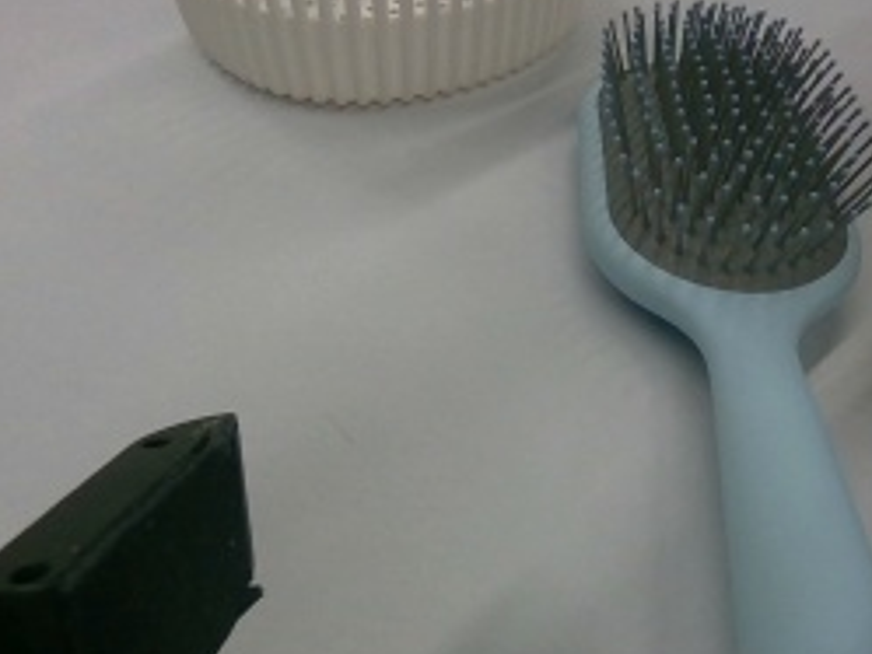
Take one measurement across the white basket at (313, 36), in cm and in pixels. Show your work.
Physical span ≈ 12.3 cm
Opposite edges: (197, 40), (558, 40)
Apparent span = 558 - 197 = 361 px
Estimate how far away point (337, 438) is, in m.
0.171
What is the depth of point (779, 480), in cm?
14.4
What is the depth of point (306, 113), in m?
0.251
